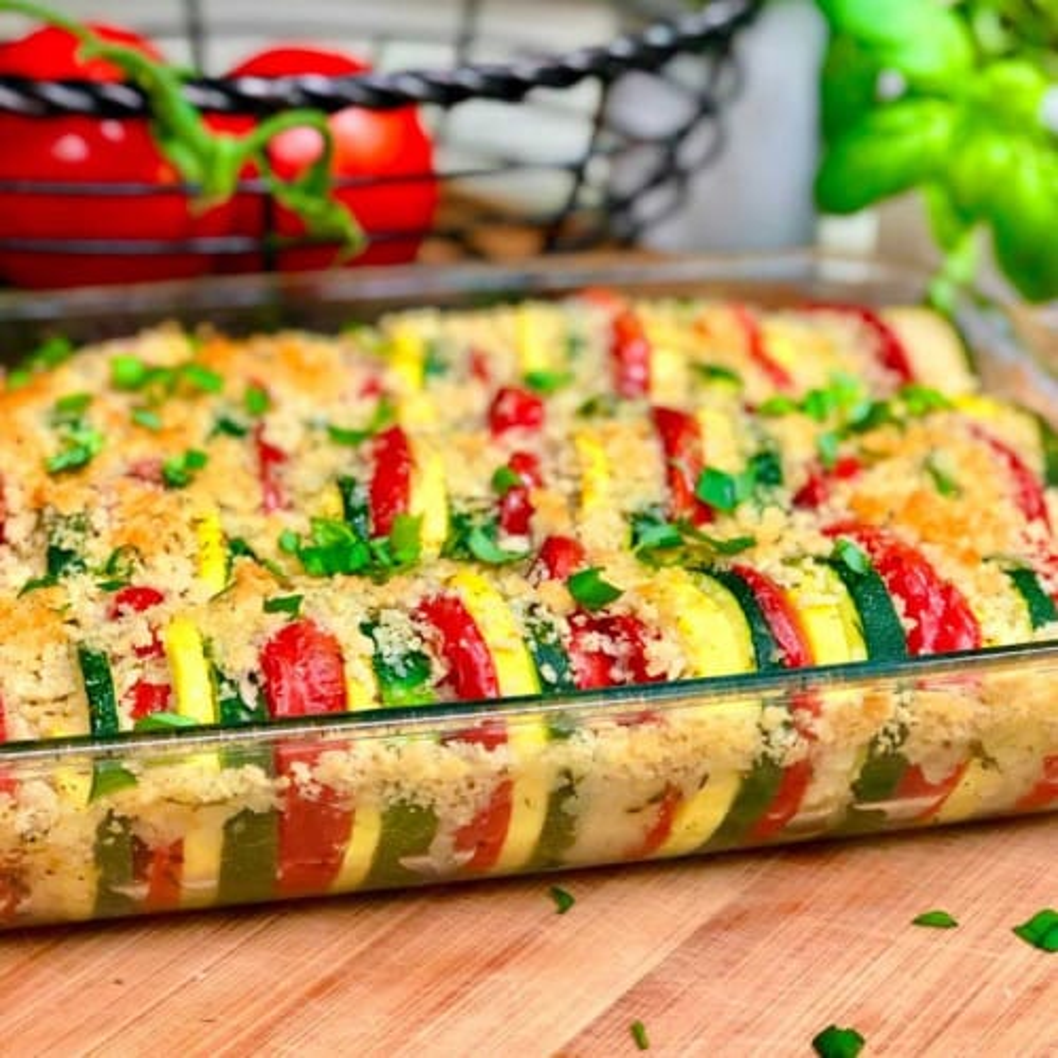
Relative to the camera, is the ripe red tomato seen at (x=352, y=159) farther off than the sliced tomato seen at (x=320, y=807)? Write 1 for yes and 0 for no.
1
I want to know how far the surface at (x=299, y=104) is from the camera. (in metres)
~0.672 m
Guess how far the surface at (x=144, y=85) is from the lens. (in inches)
~25.9 in
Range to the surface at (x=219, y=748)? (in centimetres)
~52.3 cm
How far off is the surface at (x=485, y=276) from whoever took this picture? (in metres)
~0.735 m
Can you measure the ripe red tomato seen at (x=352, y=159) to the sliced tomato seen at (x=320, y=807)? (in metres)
~0.257 m
